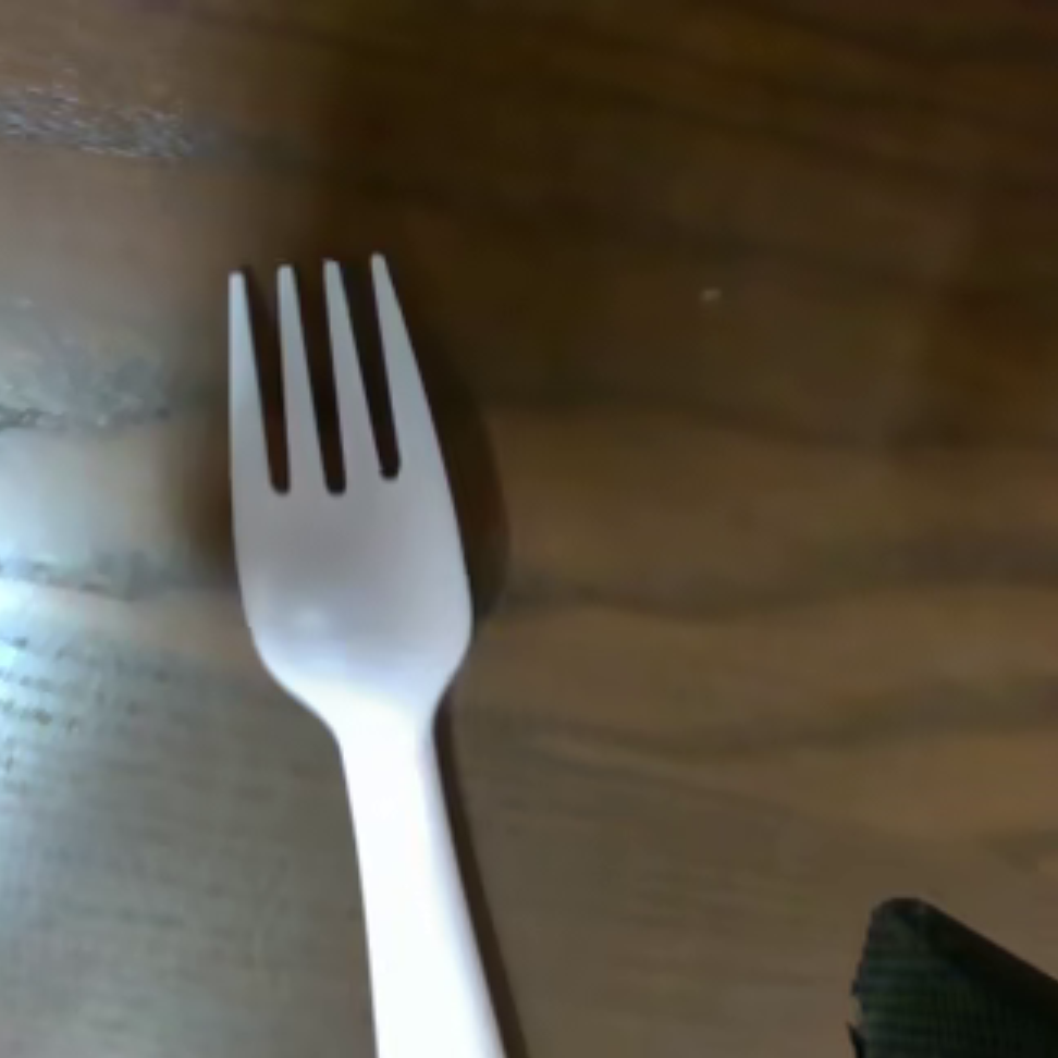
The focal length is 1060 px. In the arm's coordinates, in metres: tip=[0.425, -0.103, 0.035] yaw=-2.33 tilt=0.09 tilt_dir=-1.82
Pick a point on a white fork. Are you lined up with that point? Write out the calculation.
White fork: pixel (351, 556)
Where the gripper would land: (364, 730)
Gap right in the picture: about -0.002 m
Gap up in the picture: about 0.024 m
Picture right, in the arm's axes = (cos(yaw), sin(yaw)) = (cos(-2.33), sin(-2.33)) = (-0.688, -0.725)
Picture up, in the arm's axes = (-sin(yaw), cos(yaw)) = (0.725, -0.688)
Move = gap right * picture right + gap up * picture up = -0.002 * (-0.688, -0.725) + 0.024 * (0.725, -0.688) = (0.019, -0.015) m
Target = tip + move = (0.425, -0.103) + (0.019, -0.015) = (0.444, -0.118) m
Distance to move = sqrt(0.019^2 + (-0.015)^2) = 0.024 m
Lined up (within 0.02 m)? 0.024 >= 0.02, so no
